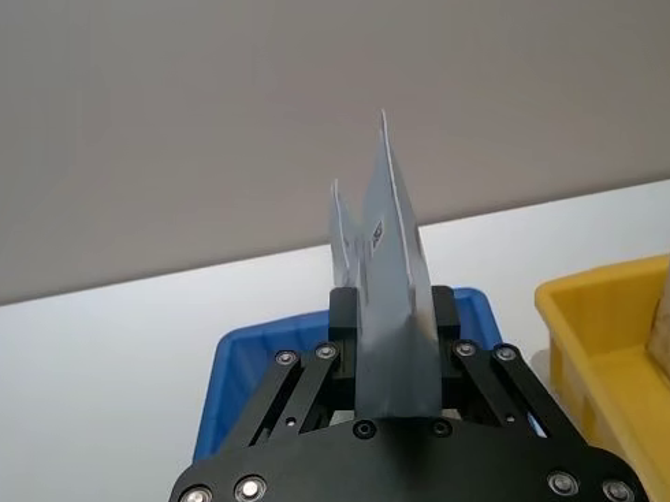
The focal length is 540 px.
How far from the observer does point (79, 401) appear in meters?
0.445

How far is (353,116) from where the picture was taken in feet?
1.512

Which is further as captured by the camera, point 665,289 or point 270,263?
point 270,263

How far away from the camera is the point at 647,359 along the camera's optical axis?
374 mm

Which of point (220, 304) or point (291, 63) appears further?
point (220, 304)

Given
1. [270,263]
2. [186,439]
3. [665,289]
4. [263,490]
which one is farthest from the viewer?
[270,263]

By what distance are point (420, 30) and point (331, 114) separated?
9.9 centimetres

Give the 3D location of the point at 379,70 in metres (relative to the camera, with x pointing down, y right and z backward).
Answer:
(-0.149, 0.037, -0.440)

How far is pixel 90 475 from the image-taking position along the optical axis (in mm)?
389

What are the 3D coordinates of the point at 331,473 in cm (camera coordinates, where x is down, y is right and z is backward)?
(4.7, -0.1, -11.3)

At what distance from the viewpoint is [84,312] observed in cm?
53.4

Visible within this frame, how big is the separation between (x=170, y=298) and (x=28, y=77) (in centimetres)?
22.3

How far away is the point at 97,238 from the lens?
0.496 meters

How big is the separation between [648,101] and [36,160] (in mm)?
548

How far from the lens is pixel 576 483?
107 mm

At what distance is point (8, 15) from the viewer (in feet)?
1.254

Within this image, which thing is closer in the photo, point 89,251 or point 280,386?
point 280,386

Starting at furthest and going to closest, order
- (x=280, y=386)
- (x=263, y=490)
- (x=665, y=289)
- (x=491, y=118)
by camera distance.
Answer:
1. (x=491, y=118)
2. (x=665, y=289)
3. (x=280, y=386)
4. (x=263, y=490)

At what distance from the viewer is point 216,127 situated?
0.450 metres

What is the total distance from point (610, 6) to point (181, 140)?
378 mm

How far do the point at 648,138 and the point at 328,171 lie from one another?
1.071 ft

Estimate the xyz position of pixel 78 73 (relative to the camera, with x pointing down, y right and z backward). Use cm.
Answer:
(-13.3, -19.1, -41.0)

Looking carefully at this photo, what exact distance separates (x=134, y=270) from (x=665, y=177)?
553 mm
